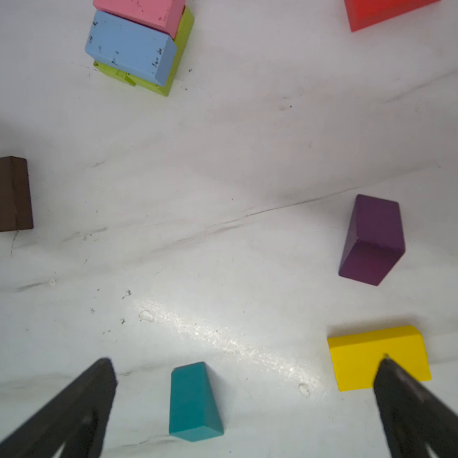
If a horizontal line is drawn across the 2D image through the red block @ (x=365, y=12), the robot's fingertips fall below it.
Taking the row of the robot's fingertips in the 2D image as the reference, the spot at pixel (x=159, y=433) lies below it.
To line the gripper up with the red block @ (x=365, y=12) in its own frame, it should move 83 mm to the right and 123 mm up.
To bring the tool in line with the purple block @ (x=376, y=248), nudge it right.
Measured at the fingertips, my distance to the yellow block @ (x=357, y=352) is 124 mm.
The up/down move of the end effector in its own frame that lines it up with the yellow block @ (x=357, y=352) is 70 mm down.
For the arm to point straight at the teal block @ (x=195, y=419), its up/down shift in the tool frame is 120 mm down.
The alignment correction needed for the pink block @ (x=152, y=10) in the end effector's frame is 60 mm to the left and 126 mm up.
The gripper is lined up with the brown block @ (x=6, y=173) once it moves 200 mm to the left and 18 mm up.
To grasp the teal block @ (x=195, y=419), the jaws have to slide left.
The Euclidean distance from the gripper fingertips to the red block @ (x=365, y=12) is 213 mm.
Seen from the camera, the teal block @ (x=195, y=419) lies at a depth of 194 mm.
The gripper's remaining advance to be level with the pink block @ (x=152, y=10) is 166 mm.
